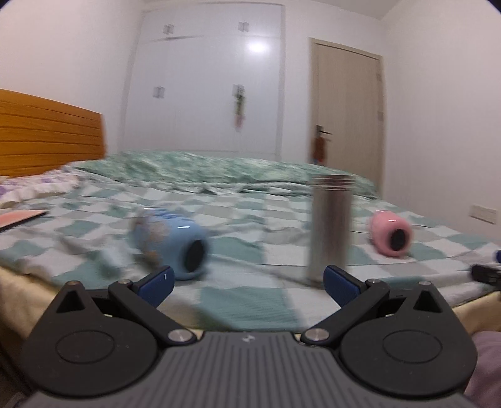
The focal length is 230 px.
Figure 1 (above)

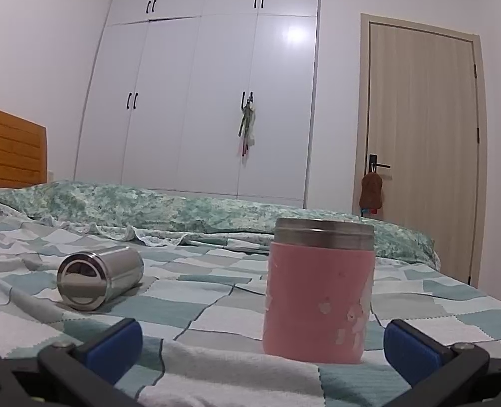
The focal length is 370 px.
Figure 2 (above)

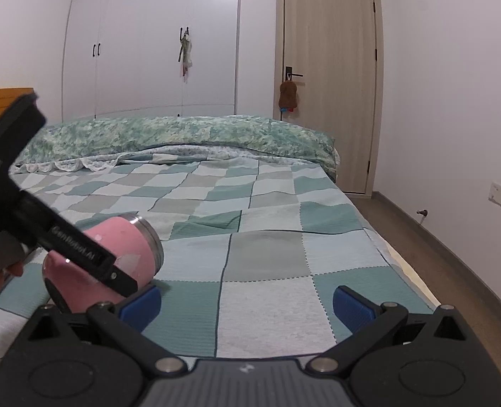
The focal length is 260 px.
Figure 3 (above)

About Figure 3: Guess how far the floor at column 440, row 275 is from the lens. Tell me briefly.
About 110 cm.
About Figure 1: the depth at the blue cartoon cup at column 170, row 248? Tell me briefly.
Estimated at 27 cm.
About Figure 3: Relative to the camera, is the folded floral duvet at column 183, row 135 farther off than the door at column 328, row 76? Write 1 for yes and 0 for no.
0
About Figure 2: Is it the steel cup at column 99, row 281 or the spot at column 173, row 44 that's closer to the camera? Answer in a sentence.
That's the steel cup at column 99, row 281.
